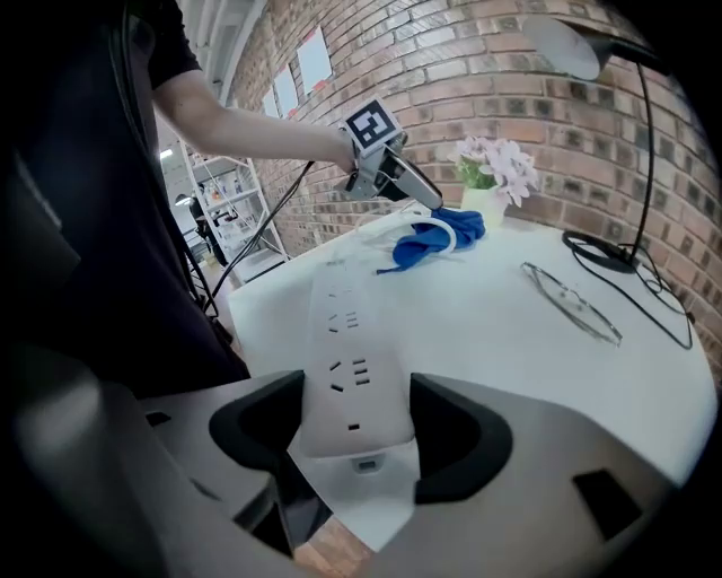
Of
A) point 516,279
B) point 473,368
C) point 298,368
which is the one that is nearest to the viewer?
point 473,368

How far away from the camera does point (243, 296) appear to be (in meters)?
0.245

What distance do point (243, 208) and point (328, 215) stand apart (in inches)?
68.57

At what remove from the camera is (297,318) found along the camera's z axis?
184 millimetres

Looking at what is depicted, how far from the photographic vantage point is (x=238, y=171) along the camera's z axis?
162.7 cm

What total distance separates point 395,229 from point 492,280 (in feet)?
0.776

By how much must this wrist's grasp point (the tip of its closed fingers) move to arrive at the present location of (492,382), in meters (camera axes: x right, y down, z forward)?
(0.102, 0.015, -0.013)

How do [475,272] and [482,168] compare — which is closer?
[475,272]

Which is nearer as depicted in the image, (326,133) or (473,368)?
(473,368)

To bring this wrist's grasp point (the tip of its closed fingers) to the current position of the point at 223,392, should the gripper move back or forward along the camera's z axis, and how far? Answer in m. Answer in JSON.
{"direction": "back", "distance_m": 0.048}

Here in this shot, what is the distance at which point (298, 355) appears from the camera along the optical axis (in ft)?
0.470

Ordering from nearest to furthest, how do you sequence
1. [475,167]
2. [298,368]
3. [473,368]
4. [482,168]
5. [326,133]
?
[473,368]
[298,368]
[326,133]
[482,168]
[475,167]

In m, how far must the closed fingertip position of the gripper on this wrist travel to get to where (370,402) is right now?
0.029

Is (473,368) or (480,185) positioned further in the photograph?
(480,185)

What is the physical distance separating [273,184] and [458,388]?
1706 mm

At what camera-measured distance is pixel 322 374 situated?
100mm

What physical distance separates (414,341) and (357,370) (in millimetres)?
61

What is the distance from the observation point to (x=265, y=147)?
185 mm

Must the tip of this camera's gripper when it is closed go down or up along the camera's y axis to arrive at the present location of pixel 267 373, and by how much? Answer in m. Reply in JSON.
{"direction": "down", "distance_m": 0.024}

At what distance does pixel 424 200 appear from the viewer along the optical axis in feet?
0.793

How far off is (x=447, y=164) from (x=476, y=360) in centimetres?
52.9

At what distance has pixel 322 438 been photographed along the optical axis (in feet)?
0.224

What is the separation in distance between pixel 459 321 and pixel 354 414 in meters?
0.121

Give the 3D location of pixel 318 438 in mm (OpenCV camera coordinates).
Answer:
(-21, 78, 69)

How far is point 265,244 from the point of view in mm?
2321

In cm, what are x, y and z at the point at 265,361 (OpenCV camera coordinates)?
(-8.8, 7.1, 14.0)

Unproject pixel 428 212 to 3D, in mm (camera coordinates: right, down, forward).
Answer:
(193, -207, 438)
